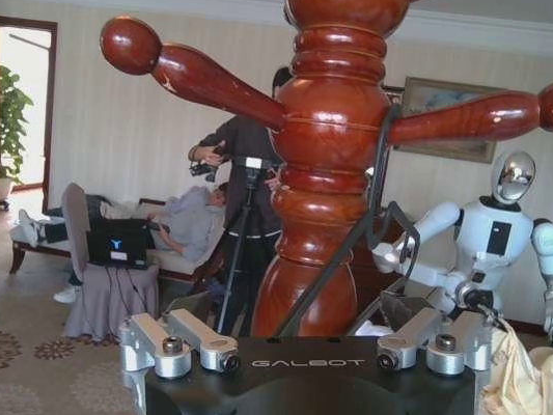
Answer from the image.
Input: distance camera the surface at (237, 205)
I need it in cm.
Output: About 211.7 centimetres.
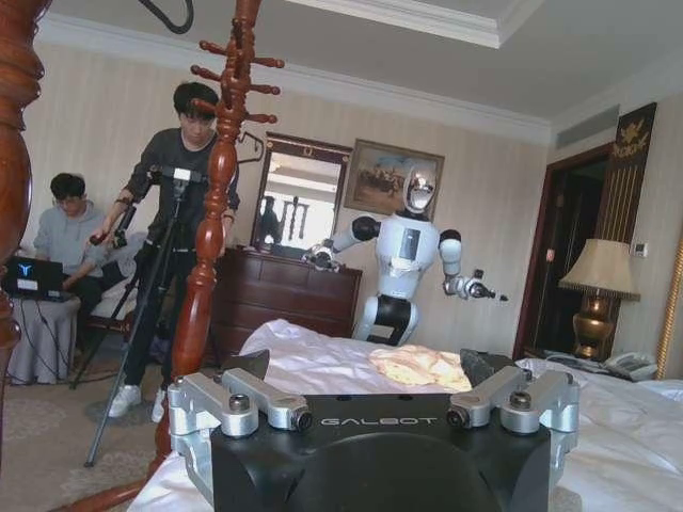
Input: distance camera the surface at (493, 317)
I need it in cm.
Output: About 383.9 centimetres.
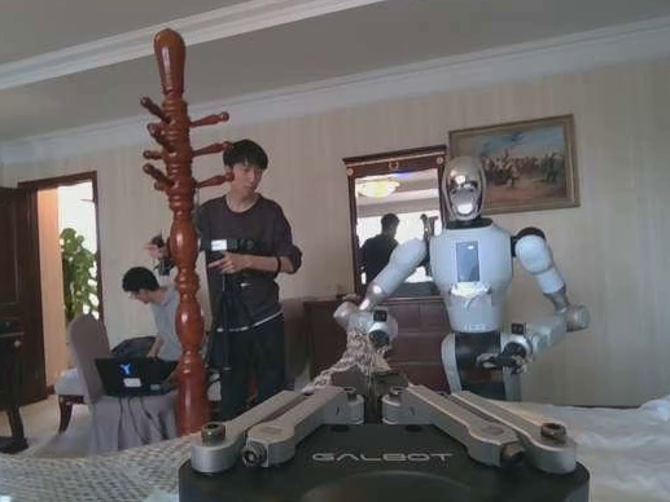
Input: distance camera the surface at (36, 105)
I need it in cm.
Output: About 397.7 centimetres.
